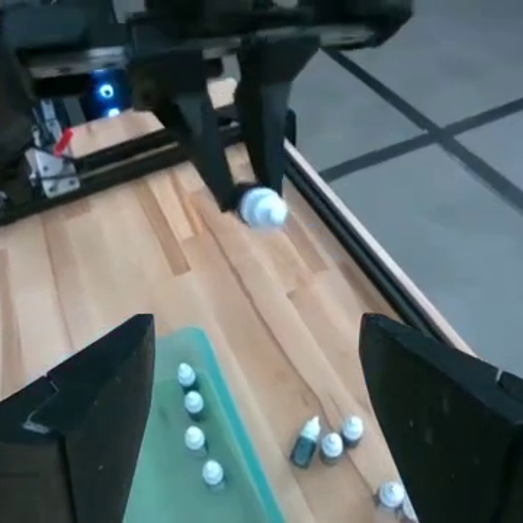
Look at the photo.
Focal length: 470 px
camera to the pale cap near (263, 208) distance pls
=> 195mm
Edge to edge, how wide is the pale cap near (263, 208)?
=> 20mm
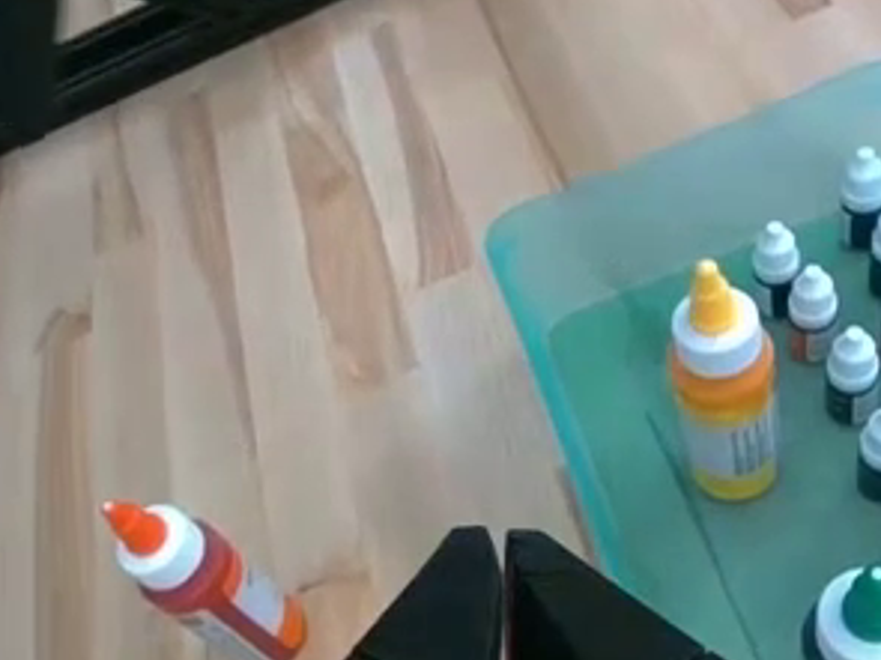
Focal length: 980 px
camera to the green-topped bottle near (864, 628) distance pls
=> 242mm
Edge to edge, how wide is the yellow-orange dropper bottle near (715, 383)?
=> 33mm
